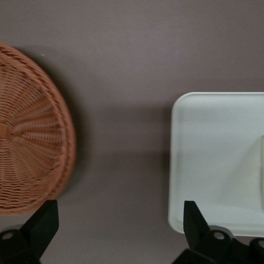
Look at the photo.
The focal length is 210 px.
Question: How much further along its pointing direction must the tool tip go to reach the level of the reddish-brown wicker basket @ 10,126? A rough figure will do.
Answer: 215 mm

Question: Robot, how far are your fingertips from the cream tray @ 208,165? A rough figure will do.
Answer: 249 mm

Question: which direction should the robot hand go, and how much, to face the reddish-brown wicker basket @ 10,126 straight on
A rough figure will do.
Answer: left 209 mm, up 32 mm

